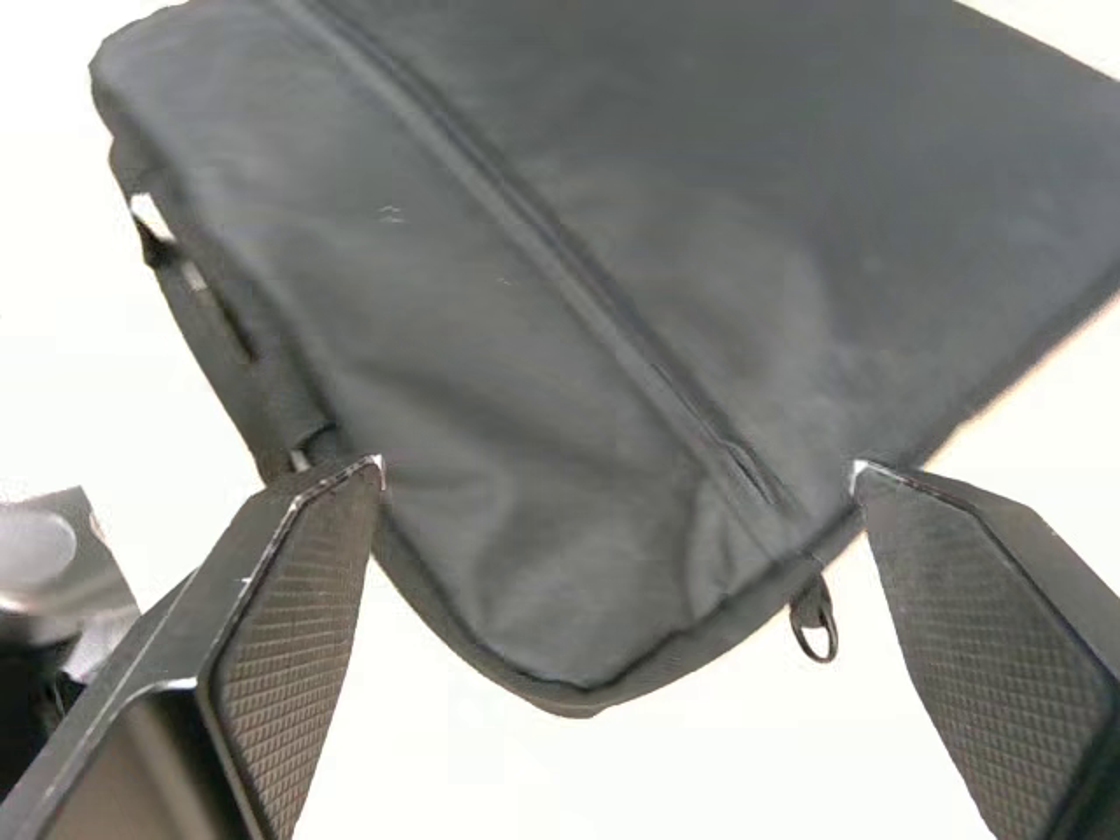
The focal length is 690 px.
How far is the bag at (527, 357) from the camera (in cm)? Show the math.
Actual size: about 27.8 cm
Edges: (200, 357), (1038, 357)
Size in the image = 1038 - 200 = 838 px
Depth = focal length * actual size / size in the image = 690 * 27.8 / 838 = 22.9 cm
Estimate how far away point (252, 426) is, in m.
0.222
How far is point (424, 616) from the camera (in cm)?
19.5
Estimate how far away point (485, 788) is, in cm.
17.7
